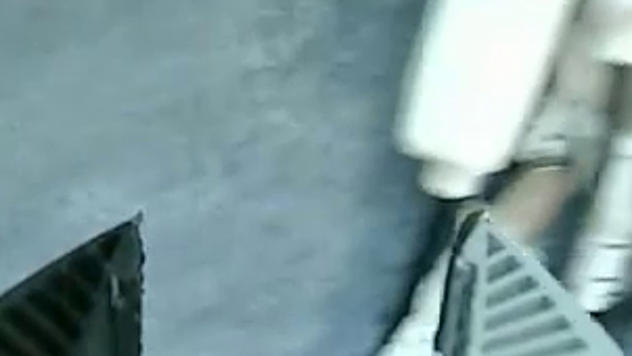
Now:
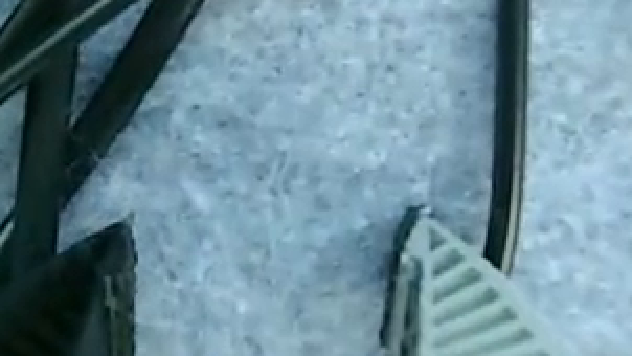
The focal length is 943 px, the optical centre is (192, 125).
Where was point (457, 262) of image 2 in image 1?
on the gripper
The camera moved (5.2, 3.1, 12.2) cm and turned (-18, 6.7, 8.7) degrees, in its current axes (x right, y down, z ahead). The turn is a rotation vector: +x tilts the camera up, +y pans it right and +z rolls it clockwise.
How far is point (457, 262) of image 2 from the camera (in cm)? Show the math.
In image 1: it moves with the camera, so can't triangulate
Depth by eye ≈ 12.0 cm
